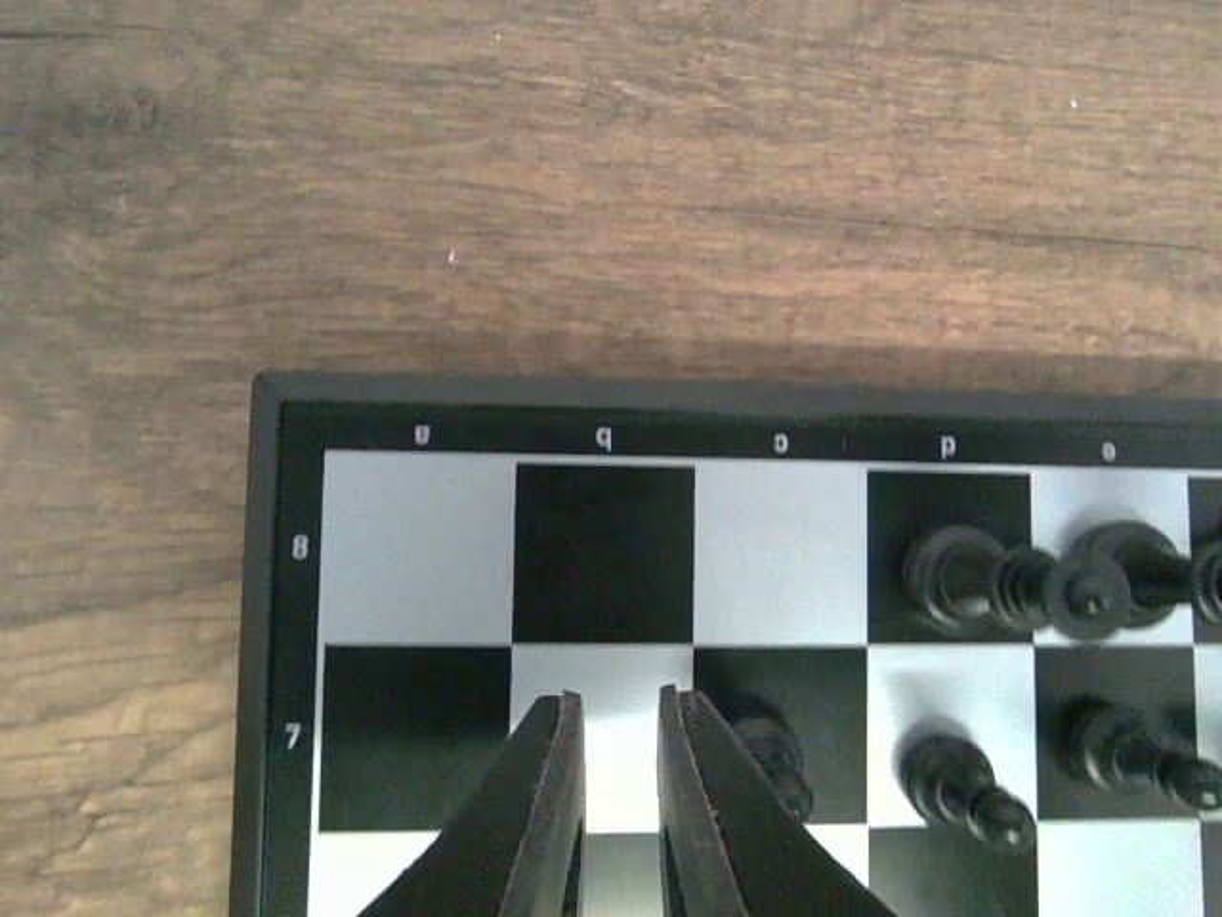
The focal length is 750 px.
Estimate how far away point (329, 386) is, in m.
0.13
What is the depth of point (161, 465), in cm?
14.3
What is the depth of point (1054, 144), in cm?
16.2
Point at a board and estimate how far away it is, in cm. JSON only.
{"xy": [472, 545], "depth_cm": 13.0}
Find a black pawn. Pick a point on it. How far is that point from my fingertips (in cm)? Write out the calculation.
Where the fingertips would meet: pixel (623, 737), depth: about 9.5 cm
Black pawn: pixel (948, 778), depth: about 12.5 cm
Forward = object depth - fingertip depth = 12.5 - 9.5 = 3.0 cm
Right of the fingertips: about 5.5 cm
Down from the fingertips: about 1.8 cm
Total distance = sqrt(forward^2 + right^2 + down^2) = sqrt(3.0^2 + 5.5^2 + 1.8^2) = 6.5 cm
